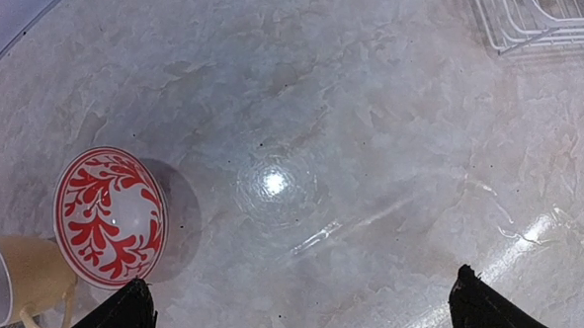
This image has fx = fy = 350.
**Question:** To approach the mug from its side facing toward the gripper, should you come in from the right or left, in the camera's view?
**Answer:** right

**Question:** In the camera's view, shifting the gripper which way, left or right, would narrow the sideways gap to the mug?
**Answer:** left

